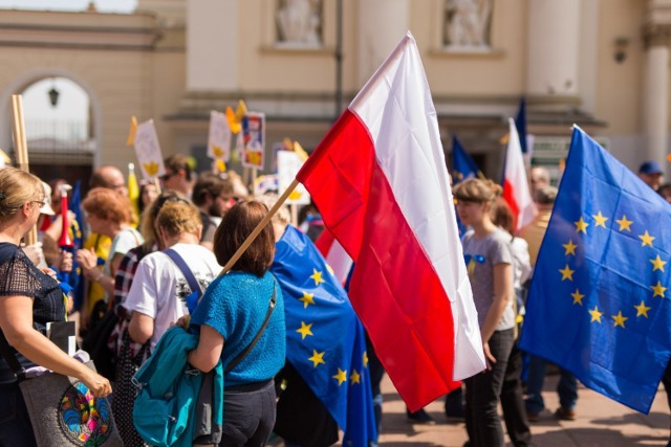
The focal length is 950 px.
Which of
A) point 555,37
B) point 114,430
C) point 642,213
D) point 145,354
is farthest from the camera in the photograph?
point 555,37

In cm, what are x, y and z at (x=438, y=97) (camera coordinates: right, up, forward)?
(228, 278, 2094)

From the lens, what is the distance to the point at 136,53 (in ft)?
70.8

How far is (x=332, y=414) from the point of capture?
16.4 ft

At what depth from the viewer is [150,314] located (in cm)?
436

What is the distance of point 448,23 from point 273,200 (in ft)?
53.1

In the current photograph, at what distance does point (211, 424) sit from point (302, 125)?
1726cm

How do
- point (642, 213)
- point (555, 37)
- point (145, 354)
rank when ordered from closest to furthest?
point (145, 354), point (642, 213), point (555, 37)

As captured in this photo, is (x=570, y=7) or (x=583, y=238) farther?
(x=570, y=7)

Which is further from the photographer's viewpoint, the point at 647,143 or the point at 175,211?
the point at 647,143

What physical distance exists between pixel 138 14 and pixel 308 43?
3891 millimetres

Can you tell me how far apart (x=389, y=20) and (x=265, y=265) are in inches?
673

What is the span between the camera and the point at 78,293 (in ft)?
21.2

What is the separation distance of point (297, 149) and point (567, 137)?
40.6 ft

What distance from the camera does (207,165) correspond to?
2059 centimetres

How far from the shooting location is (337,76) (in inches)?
819

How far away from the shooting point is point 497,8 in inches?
828

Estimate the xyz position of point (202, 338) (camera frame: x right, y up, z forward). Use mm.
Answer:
(-503, -438, 3596)

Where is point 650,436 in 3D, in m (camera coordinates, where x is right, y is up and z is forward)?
(2.23, -1.51, 6.72)

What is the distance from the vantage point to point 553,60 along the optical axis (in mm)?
20625

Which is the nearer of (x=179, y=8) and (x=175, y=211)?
(x=175, y=211)

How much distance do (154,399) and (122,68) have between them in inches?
742

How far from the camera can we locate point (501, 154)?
2080 centimetres
